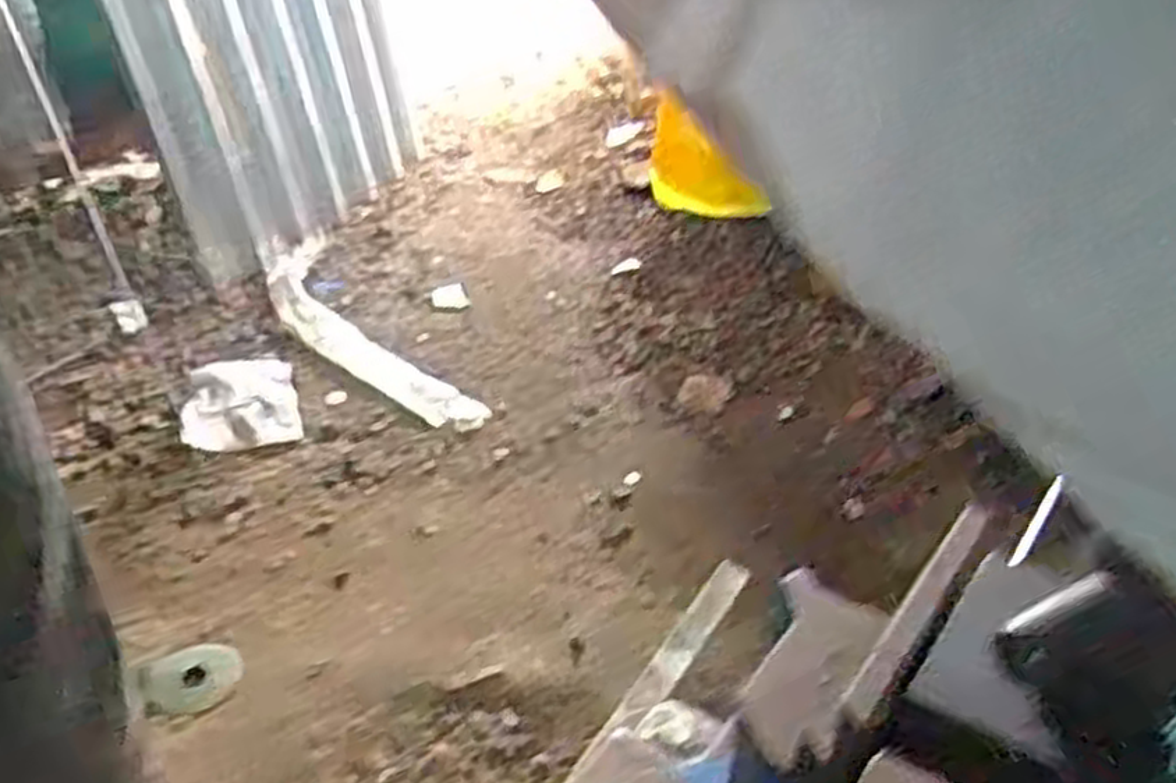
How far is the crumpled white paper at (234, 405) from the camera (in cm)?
158.3
